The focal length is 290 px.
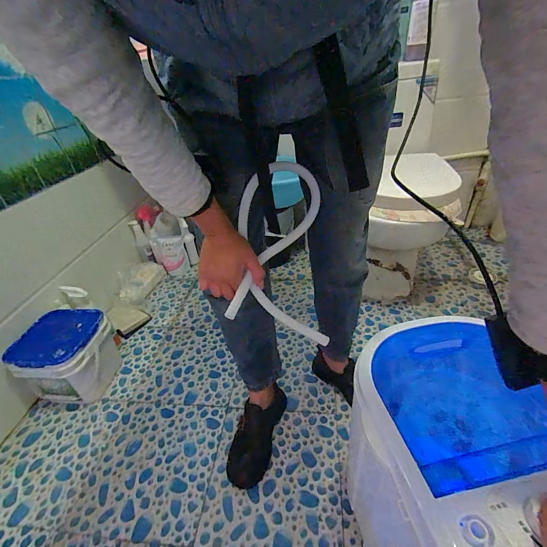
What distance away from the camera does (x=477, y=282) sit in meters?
1.24

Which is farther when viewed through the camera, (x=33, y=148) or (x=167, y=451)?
(x=33, y=148)

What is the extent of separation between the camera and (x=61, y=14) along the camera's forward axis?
21.5cm

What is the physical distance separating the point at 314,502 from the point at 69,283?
1.04 m

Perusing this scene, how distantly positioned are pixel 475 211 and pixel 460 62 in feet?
2.41

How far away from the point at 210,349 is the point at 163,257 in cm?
63.3

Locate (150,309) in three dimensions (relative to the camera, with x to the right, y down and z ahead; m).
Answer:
(-0.518, 0.151, 1.246)

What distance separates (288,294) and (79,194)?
3.050 feet

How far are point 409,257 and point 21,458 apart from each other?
1357 mm

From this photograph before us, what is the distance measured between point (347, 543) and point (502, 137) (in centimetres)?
74.1

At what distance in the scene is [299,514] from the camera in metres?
0.63

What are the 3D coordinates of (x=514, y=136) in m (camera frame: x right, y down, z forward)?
(0.145, -0.083, 0.178)

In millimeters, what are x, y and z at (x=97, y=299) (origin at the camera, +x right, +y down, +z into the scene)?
(-697, 102, 1170)

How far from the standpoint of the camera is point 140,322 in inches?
46.91

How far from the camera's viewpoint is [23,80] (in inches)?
36.64

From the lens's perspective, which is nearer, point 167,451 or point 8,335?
point 167,451

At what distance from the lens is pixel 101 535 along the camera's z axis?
0.63 metres

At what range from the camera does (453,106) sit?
4.203ft

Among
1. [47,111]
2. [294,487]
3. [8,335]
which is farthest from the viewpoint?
[47,111]

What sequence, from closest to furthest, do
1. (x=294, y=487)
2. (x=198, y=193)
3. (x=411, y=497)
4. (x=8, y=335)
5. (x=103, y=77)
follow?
(x=103, y=77), (x=411, y=497), (x=198, y=193), (x=294, y=487), (x=8, y=335)

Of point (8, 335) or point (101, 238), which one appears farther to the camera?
point (101, 238)

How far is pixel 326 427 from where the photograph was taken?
775 millimetres

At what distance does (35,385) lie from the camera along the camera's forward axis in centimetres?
85.5
